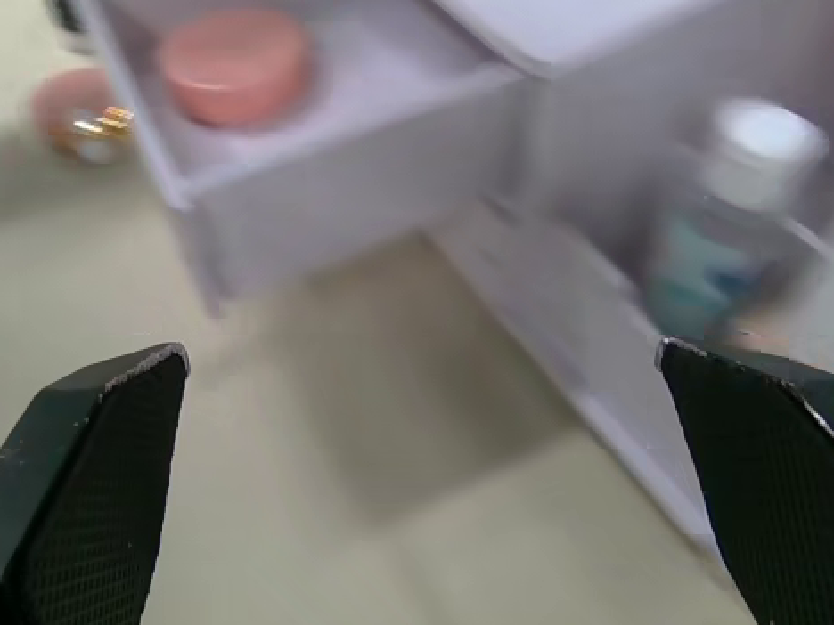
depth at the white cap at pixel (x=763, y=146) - 6.9 inches
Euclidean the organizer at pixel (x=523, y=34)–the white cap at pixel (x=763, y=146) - 2.7 inches
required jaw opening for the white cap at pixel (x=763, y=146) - 1.0 inches
